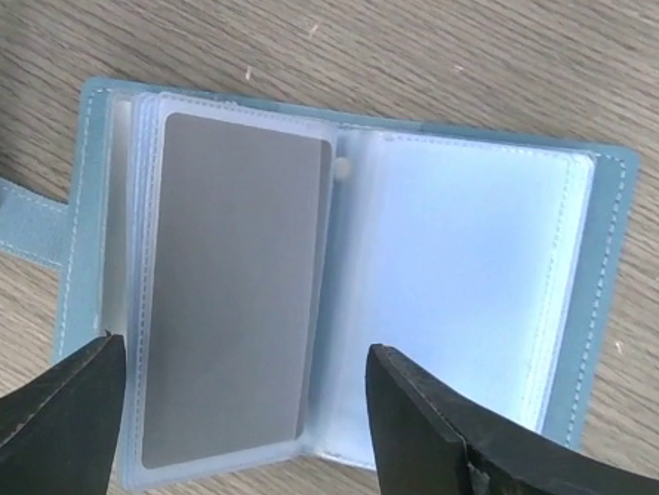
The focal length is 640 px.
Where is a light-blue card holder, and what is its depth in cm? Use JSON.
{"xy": [277, 236], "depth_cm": 16.6}
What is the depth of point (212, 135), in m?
0.145
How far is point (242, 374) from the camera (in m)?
0.167
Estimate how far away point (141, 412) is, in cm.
15.1
